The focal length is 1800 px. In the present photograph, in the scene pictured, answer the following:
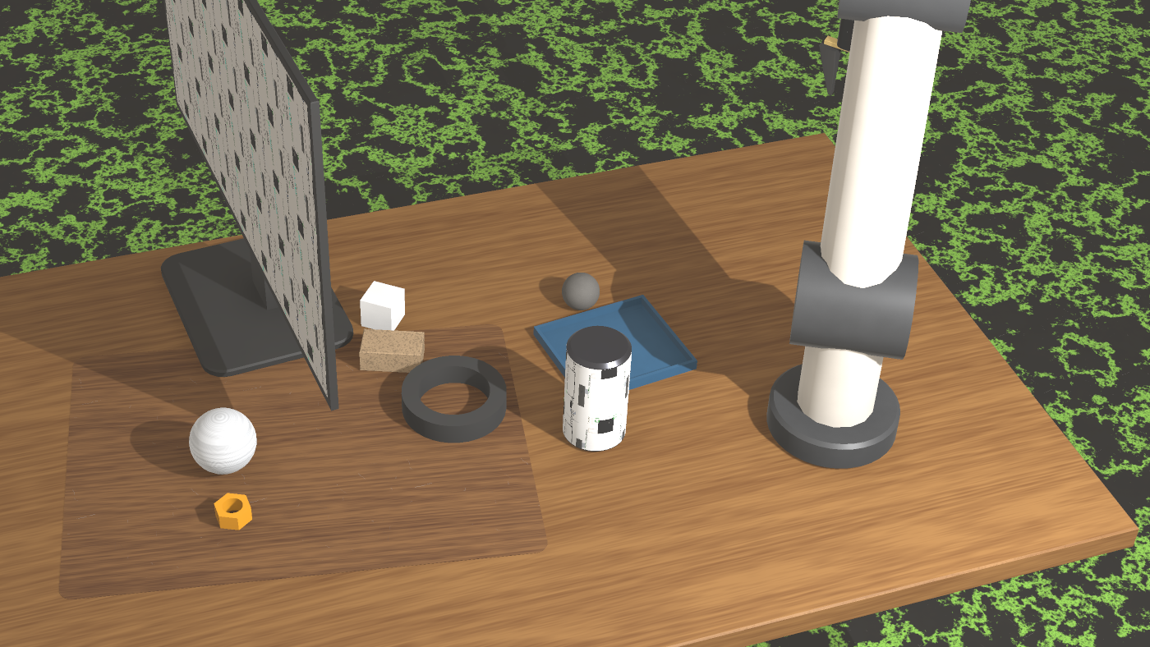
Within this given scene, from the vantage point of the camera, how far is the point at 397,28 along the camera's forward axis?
4.011 meters

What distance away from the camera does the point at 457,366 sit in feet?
6.319

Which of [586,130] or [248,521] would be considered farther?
[586,130]

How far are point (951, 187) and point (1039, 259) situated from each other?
0.861 feet

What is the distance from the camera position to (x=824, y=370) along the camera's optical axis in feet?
5.968

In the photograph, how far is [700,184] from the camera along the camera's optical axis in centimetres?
223.9

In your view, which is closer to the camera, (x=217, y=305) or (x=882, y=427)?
(x=882, y=427)

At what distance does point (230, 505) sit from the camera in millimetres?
1780

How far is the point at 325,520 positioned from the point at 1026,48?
2716 mm

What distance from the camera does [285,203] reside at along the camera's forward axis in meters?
1.731

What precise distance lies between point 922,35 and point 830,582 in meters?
0.527

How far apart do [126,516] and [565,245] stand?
24.69 inches

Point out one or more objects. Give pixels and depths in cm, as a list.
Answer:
- box [391,351]: 193.6 cm

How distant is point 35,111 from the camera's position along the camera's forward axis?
3709 millimetres

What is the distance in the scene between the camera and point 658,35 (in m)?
4.029

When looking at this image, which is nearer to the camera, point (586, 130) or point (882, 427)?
point (882, 427)

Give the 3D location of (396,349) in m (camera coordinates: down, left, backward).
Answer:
(0.028, 0.192, -1.938)

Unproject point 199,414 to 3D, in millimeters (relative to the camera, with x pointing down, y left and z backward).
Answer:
(95, 394, -1889)
